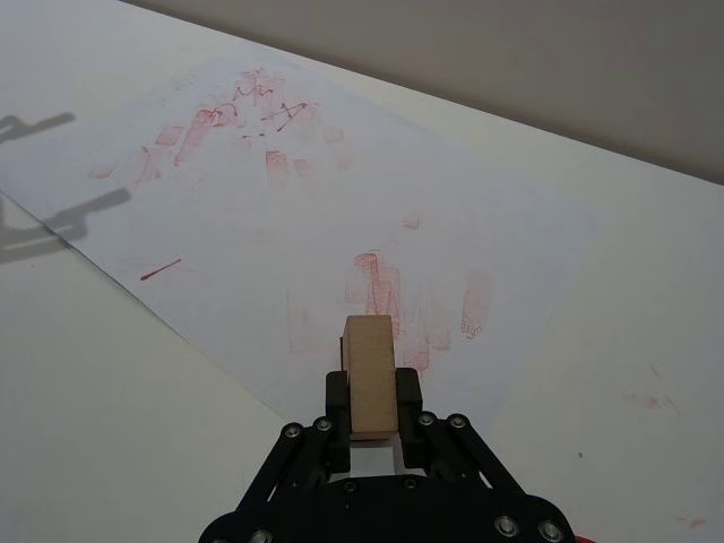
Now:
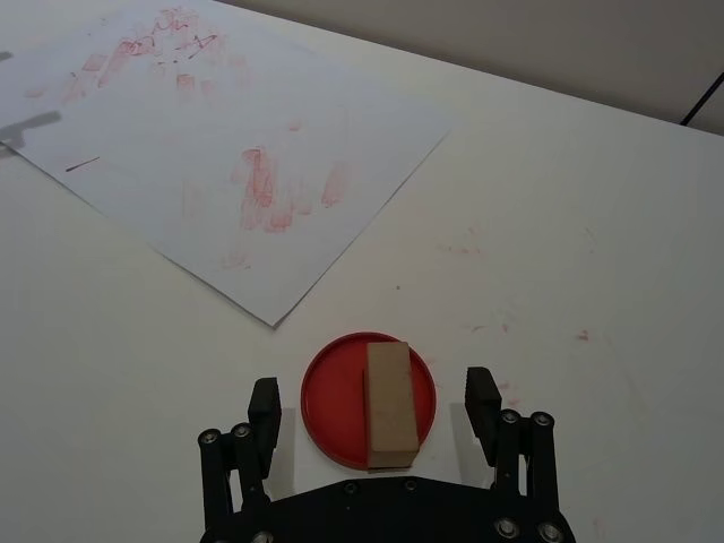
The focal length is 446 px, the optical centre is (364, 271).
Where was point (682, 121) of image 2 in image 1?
out of view
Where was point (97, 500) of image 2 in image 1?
out of view
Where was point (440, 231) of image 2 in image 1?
[615, 374]
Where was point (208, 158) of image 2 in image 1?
[313, 266]
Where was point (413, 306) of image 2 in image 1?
[600, 488]
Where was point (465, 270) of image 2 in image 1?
[658, 434]
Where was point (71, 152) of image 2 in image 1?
[143, 253]
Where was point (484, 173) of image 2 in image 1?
[654, 291]
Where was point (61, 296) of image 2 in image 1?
[132, 468]
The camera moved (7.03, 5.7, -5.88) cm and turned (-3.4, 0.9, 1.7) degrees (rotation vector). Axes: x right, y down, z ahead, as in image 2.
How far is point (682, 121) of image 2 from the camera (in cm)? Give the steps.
Match in image 1: out of view, so can't triangulate
Depth ≈ 38.4 cm
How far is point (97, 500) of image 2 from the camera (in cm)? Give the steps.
Match in image 1: out of view, so can't triangulate
Depth ≈ 19.1 cm
